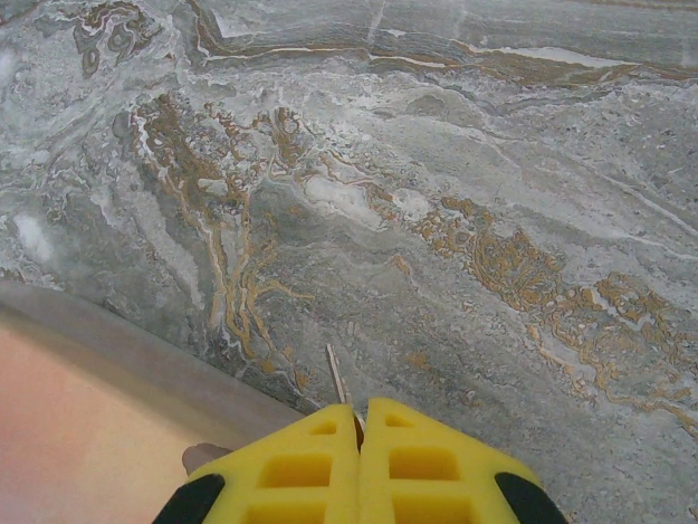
> What's the length of the vector from the key near <337, 375> to the spot at <647, 410>?
about 11.4 cm
> How far off is the spot at <392, 219> from the spot at <545, 440>?
about 10.4 cm
> What's the range from the camera to the spot at <244, 228>?
about 19.9 cm
> So is the key near <337, 375> further from the camera than 9 cm, would you say? Write 1 for yes and 0 for no.
1
> The spot at <658, 226> — depth?
about 16.8 cm
